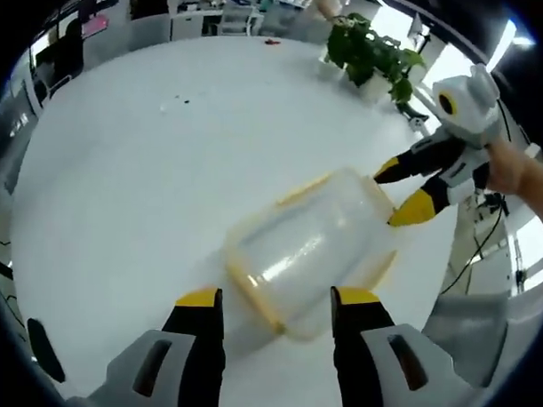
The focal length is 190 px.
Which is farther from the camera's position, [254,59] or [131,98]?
[254,59]

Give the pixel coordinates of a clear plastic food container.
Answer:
[304, 254]

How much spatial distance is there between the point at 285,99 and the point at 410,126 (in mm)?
567

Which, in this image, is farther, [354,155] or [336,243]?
[354,155]

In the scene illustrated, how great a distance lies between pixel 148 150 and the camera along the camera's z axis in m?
0.229

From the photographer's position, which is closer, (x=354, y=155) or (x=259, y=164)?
(x=259, y=164)

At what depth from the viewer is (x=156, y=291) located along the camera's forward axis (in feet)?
0.504

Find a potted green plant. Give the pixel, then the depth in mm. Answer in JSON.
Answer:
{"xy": [371, 54], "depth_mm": 372}

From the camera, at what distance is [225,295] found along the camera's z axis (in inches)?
6.80

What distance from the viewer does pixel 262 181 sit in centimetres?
25.0

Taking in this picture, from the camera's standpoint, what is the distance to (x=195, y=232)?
19.7 cm

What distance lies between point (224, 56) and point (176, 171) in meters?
0.480

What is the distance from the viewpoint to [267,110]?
334mm

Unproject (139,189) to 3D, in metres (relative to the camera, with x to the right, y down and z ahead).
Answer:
(-0.171, -0.017, 0.199)

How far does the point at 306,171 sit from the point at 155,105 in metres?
0.312

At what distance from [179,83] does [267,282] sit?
1.426 feet

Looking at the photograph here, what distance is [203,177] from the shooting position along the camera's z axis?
232mm

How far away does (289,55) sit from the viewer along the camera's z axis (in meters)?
0.583

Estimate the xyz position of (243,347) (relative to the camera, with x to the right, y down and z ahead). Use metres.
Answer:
(-0.030, 0.145, 0.149)

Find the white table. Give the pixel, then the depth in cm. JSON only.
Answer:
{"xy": [148, 183], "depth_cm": 20.7}
